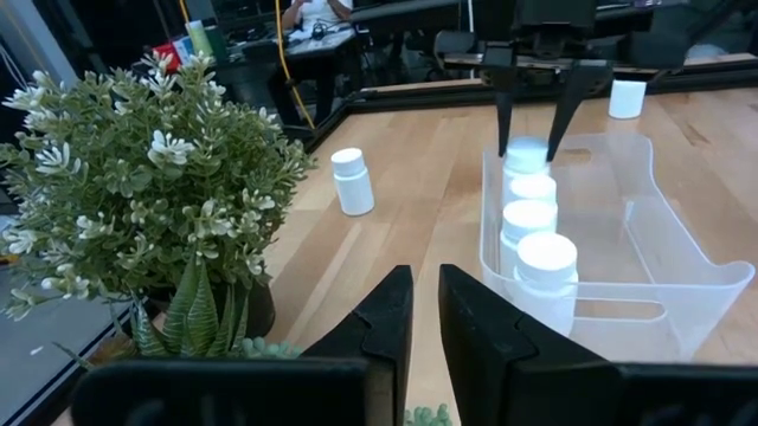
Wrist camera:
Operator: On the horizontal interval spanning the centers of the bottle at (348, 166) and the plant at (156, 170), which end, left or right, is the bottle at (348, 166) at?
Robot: Right
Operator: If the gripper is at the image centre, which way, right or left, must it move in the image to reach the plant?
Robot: Left
